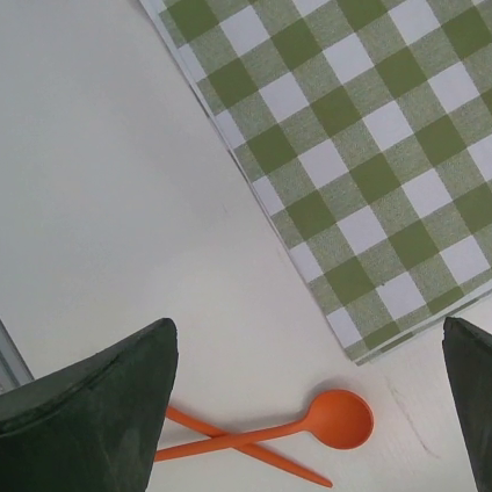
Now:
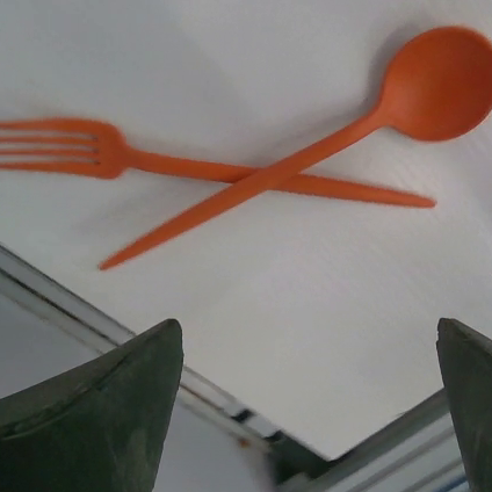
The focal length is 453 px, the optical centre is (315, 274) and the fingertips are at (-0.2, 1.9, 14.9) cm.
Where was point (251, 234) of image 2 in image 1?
[215, 471]
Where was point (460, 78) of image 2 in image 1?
[351, 418]
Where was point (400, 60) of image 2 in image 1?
[320, 399]
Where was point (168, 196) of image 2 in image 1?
[168, 429]
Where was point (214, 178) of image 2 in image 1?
[200, 431]
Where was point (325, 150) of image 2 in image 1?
[271, 434]
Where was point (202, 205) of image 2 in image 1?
[188, 446]
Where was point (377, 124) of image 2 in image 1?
[303, 428]
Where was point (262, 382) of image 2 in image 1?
out of view
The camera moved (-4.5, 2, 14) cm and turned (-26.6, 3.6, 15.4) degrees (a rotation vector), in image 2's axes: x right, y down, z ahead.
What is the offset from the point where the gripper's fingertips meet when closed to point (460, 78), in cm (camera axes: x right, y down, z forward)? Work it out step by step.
Same point in image 1: (351, 418)
Lens distortion: small
Without the rotation = (351, 418) rotated by (26.6, -3.6, -15.4) degrees = (329, 194)
Shift in x = 329 − 460 = -131 px
Pixels from centre = 329 − 315 = 14 px
Depth = (focal length × move right − pixels from centre × move ahead) ÷ shift = (453 × (-4.5) − 14 × 14) ÷ (-131) = (-2038.5 − 196) ÷ (-131) = -2234.5 ÷ (-131) = 17.1 cm
Right of the camera = (x − centre x) × depth ÷ focal length = (460 − 315) × 17.1 ÷ 453 = 5.5 cm
Down from the camera = (y − centre y) × depth ÷ focal length = (78 − 274) × 17.1 ÷ 453 = -7.4 cm
From the fingertips = (right, down, depth) − fingertips = (5.5, -7.4, 17.1) − (-0.2, 1.9, 14.9) = (5.7, -9.3, 2.2) cm
Would the fingertips close on that exact spot? no
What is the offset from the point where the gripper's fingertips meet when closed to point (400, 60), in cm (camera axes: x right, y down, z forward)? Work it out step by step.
Same point in image 1: (320, 399)
Lens distortion: small
Without the rotation = (320, 399) rotated by (26.6, -3.6, -15.4) degrees = (296, 185)
Shift in y = 185 − 60 = 125 px
Pixels from centre = 185 − 274 = -89 px
Depth = (focal length × move down − pixels from centre × move ahead) ÷ shift = (453 × 2 − (-89) × 14) ÷ 125 = (906 − (-1246)) ÷ 125 = 2152 ÷ 125 = 17.2 cm
Right of the camera = (x − centre x) × depth ÷ focal length = (400 − 315) × 17.2 ÷ 453 = 3.2 cm
Down from the camera = (y − centre y) × depth ÷ focal length = (60 − 274) × 17.2 ÷ 453 = -8.1 cm
From the fingertips = (right, down, depth) − fingertips = (3.2, -8.1, 17.2) − (-0.2, 1.9, 14.9) = (3.4, -10.0, 2.3) cm
Would the fingertips close on that exact spot? no
